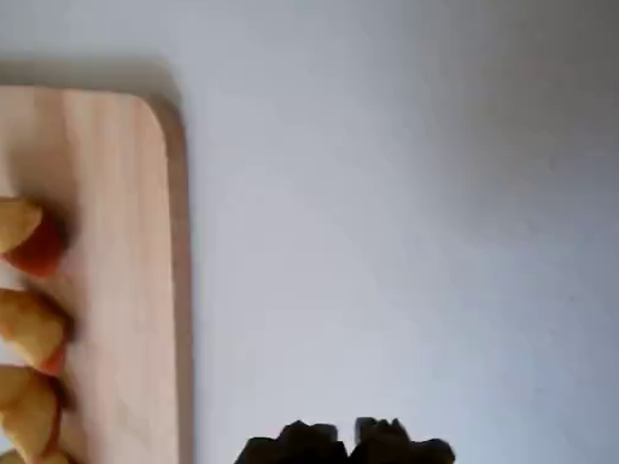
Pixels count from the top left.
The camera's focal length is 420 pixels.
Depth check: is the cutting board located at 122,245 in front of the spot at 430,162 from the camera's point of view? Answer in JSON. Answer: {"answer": false}
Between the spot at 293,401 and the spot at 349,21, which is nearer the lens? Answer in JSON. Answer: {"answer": "spot at 349,21"}
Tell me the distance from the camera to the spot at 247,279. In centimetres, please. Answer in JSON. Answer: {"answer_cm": 15.4}
